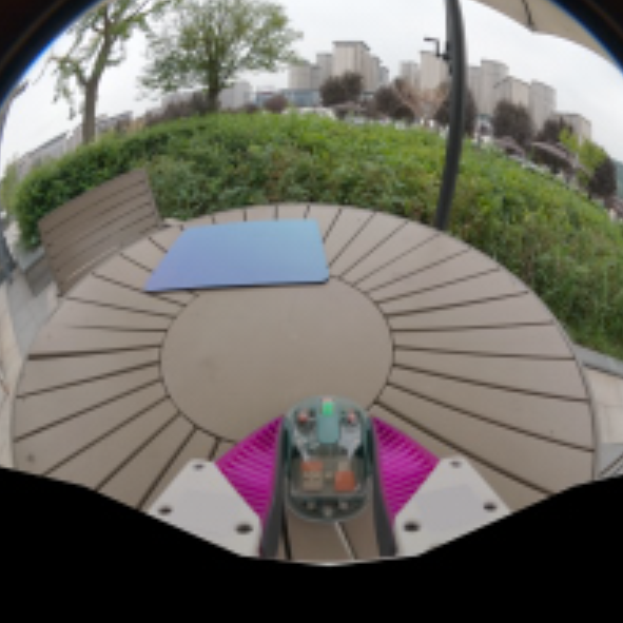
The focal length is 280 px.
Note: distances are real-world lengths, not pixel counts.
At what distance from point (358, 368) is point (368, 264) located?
0.192 meters

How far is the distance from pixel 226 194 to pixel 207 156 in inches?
22.00

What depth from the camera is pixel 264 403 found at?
0.220 m

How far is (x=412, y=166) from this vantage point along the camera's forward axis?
4.545 ft

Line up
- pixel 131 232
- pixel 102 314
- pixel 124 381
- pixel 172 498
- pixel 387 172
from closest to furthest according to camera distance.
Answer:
pixel 172 498
pixel 124 381
pixel 102 314
pixel 131 232
pixel 387 172

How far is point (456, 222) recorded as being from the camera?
4.586 ft

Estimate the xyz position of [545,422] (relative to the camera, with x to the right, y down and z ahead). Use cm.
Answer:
(22.7, 10.9, 17.8)

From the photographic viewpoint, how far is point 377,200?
1455mm

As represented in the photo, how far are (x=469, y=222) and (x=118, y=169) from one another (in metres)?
3.610

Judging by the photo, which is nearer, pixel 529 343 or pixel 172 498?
pixel 172 498

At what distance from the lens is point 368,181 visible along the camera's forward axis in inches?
57.59

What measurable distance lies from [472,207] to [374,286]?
1.444m

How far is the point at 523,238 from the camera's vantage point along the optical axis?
4.493 ft

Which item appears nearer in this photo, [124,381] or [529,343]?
[124,381]

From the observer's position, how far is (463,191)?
1.320m

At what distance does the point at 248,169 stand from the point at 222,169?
32.5 centimetres

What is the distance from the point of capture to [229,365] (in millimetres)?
250

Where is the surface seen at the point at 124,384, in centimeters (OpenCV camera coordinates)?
(-18.9, 7.1, 22.3)

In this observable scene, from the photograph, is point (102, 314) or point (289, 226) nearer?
point (102, 314)

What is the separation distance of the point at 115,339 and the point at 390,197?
58.29 inches

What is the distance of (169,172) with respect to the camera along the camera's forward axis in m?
1.937

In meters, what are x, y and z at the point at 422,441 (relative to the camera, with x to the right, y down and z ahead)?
(0.086, 0.102, 0.188)

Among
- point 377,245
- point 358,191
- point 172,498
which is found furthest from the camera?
point 358,191
